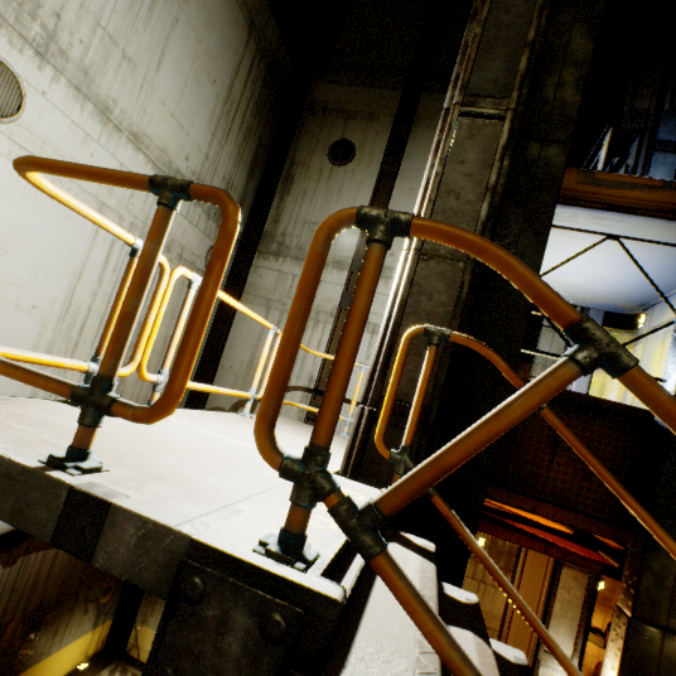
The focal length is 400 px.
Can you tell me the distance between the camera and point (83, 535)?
1441 mm

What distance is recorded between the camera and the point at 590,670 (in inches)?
315

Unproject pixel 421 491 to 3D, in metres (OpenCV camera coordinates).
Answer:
(0.29, 0.52, 1.35)

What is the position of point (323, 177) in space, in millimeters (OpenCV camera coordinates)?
(-421, -4621, 11880)

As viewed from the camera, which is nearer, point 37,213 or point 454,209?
point 454,209

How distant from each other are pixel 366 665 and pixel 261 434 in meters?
0.85

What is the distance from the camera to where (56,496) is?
1.50m

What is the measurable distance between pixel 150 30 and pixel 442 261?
24.6ft

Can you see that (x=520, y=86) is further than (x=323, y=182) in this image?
No

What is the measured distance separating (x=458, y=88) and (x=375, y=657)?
4.51 m

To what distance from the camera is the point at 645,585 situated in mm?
3110

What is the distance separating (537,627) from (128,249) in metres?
8.58

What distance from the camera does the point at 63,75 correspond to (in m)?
6.26

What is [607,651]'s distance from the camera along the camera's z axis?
3.24m

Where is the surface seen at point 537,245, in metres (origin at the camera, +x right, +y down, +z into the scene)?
(1.90, -0.88, 3.87)

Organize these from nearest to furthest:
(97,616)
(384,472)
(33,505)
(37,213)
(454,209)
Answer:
1. (33,505)
2. (384,472)
3. (454,209)
4. (37,213)
5. (97,616)

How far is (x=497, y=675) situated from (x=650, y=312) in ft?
19.6

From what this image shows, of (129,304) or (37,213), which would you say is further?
(37,213)

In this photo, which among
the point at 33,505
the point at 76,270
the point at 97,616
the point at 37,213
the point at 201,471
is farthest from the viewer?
the point at 97,616

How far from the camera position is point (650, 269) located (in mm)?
5150

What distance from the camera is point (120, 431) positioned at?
8.37 feet

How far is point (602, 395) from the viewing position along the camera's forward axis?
6454 millimetres

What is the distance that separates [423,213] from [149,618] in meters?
12.1
